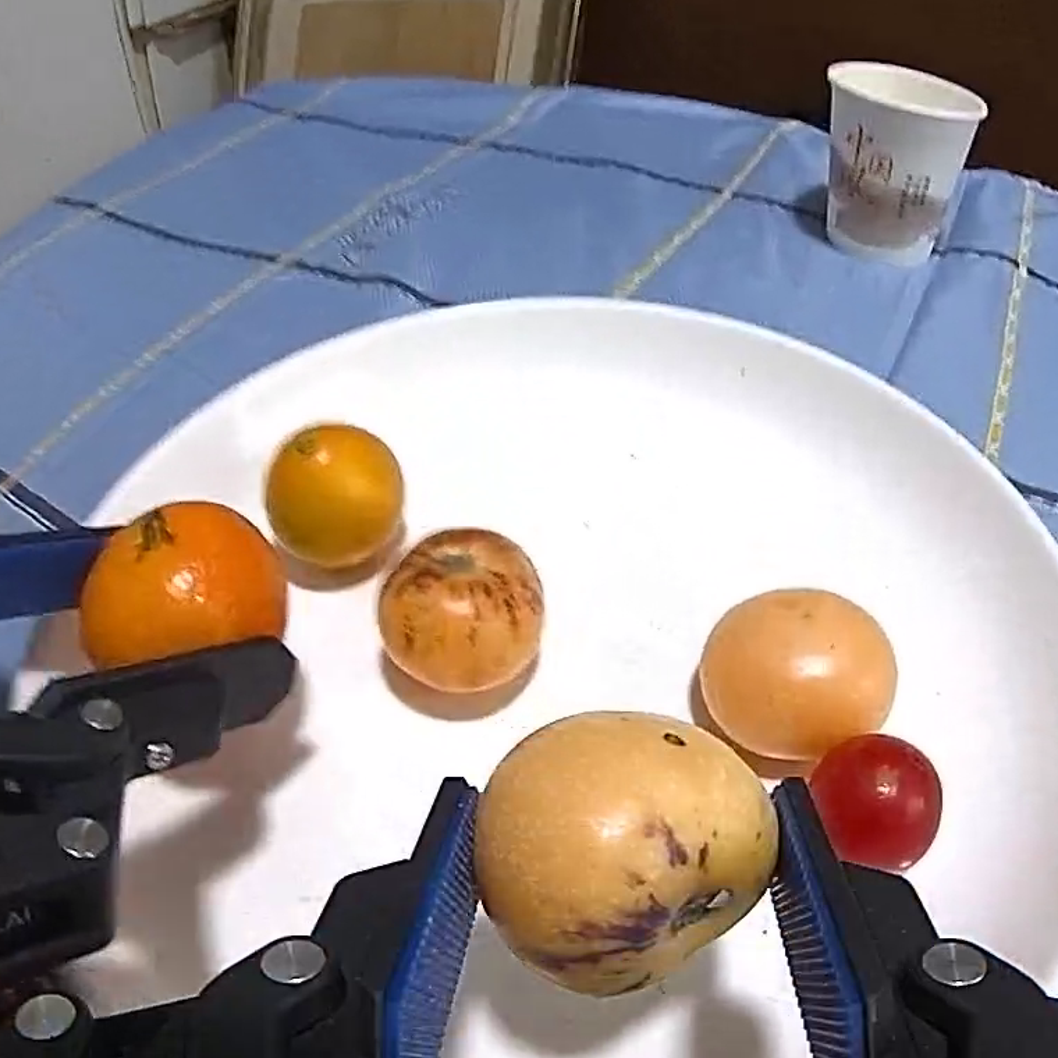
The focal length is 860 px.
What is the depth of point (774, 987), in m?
0.158
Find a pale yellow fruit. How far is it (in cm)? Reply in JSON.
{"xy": [625, 838], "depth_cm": 10.3}
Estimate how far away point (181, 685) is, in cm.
13.0
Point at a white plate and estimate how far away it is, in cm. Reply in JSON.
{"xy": [673, 468], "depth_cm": 25.6}
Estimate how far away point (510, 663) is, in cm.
18.6
